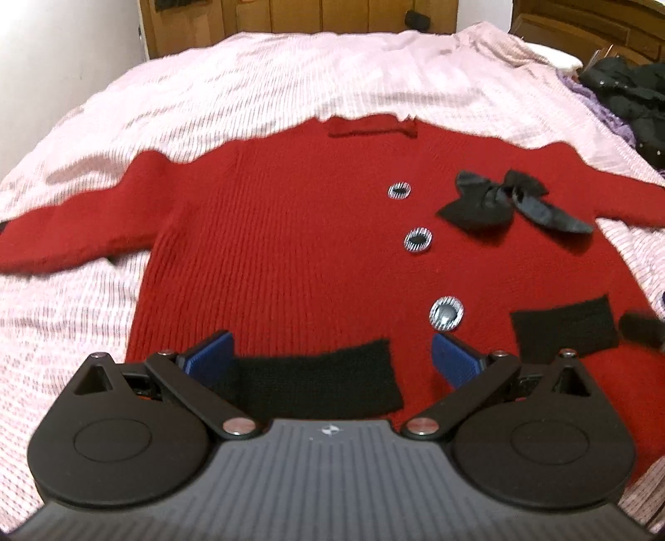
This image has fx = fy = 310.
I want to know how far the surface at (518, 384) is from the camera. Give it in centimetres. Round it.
The surface at (518, 384) sits about 8 cm away.
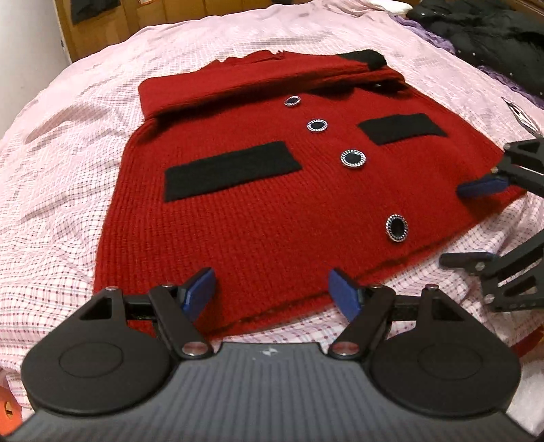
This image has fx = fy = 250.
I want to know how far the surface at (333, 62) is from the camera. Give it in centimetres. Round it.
The surface at (333, 62) sits about 34 cm away.
